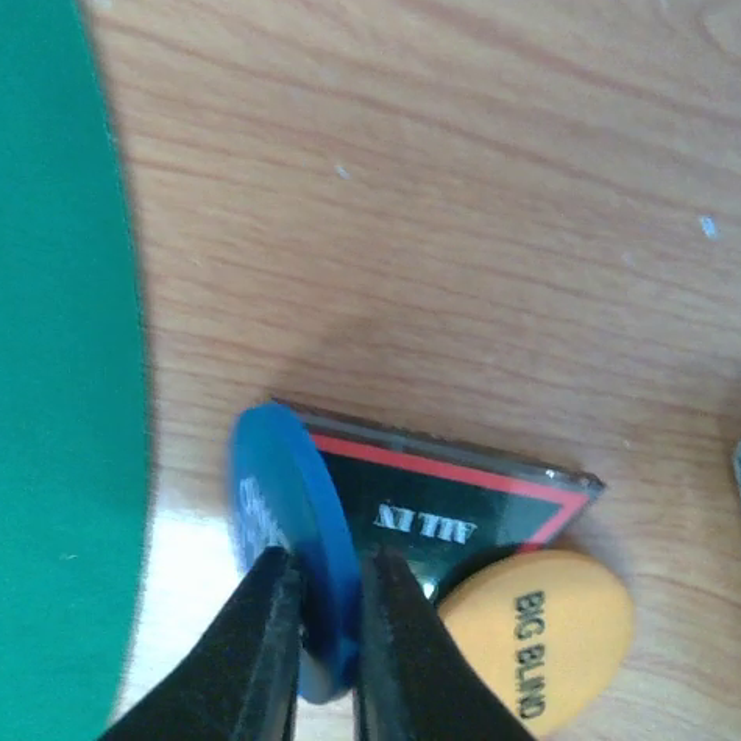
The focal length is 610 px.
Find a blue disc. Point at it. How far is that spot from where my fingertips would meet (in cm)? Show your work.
Where the fingertips would meet: pixel (336, 571), depth ~ 9.6 cm
Blue disc: pixel (284, 498), depth ~ 9.4 cm
Ahead = object depth - fingertip depth = 9.4 - 9.6 = -0.2 cm
Right of the fingertips ~ -0.8 cm
Down from the fingertips ~ -1.2 cm
Total distance = sqrt(ahead**2 + right**2 + down**2) = sqrt((-0.2)**2 + (-0.8)**2 + (-1.2)**2) = 1.5 cm
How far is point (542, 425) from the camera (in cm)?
12.5
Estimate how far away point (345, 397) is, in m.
0.121
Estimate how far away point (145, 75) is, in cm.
10.9
